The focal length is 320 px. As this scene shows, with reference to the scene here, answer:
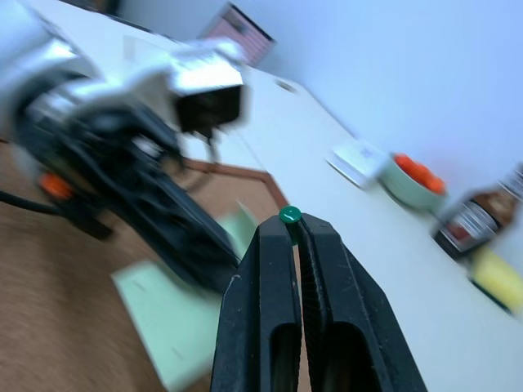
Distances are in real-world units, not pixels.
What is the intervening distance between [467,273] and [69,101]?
1.867ft

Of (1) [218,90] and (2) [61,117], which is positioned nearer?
(2) [61,117]

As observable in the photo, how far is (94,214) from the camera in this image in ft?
0.509

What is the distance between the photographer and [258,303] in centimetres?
6.2

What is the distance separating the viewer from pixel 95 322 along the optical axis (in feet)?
0.578

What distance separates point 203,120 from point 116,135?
47mm

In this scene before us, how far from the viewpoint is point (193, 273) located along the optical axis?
0.140 metres

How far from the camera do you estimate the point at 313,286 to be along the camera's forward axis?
6.9 cm

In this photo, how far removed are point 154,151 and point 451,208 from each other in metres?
0.627

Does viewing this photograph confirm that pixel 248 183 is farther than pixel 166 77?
Yes

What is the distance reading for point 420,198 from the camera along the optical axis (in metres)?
0.570

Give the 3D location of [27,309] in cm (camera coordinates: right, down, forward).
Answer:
(-12.2, 6.0, 16.9)

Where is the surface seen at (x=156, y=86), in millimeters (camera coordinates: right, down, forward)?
(-48, -53, 153)

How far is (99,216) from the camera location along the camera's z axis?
0.157 metres

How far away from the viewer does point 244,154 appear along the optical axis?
0.446 meters

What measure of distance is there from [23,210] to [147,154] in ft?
0.418

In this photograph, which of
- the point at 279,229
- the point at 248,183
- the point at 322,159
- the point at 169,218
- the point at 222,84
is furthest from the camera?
the point at 322,159

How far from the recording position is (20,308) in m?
0.168

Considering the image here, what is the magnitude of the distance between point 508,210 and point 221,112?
51.5 cm

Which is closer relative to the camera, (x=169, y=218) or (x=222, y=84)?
(x=169, y=218)

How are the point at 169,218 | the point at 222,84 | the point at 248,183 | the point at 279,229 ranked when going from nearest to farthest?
the point at 279,229 → the point at 169,218 → the point at 222,84 → the point at 248,183

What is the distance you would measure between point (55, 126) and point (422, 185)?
0.608 m

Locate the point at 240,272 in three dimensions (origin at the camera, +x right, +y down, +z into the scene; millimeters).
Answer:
(-4, 17, 72)
